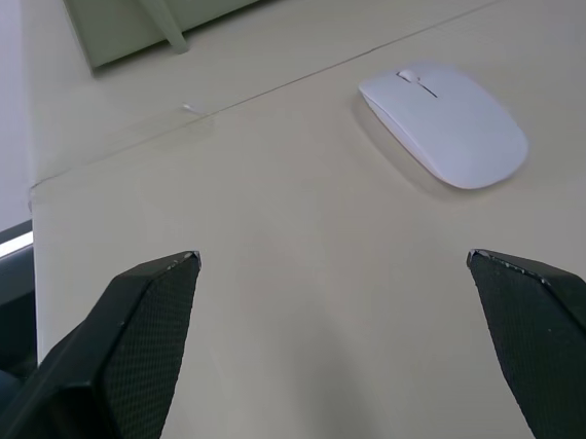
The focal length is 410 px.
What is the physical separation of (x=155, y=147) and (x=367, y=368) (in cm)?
22.0

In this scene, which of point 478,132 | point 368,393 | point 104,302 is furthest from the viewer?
point 478,132

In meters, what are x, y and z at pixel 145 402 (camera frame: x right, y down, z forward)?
(-0.025, 0.031, 0.068)

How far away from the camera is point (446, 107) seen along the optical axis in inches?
10.11

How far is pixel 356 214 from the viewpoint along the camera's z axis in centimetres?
23.0

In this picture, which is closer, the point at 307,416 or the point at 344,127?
the point at 307,416

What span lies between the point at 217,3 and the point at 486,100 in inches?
8.51

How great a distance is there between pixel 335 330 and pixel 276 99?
19.6 cm

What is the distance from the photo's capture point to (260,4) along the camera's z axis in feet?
1.251

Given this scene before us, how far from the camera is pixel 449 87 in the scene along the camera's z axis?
267 mm

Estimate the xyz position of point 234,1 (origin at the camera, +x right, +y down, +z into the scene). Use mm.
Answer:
(-47, -175, 329)

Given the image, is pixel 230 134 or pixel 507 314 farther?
pixel 230 134

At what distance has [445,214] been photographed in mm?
215

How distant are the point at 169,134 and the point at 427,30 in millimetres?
224

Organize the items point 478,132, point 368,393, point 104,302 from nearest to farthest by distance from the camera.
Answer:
1. point 104,302
2. point 368,393
3. point 478,132

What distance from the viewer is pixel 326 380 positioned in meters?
0.168

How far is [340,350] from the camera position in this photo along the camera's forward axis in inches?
6.88

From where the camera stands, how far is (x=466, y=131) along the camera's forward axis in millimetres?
244

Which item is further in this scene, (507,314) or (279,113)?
(279,113)

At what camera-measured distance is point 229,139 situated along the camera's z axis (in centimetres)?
29.4

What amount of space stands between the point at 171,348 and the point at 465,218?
0.175 m

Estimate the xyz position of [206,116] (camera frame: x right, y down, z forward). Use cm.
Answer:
(-6.6, -7.9, 31.4)

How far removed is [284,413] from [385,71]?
25.0 cm
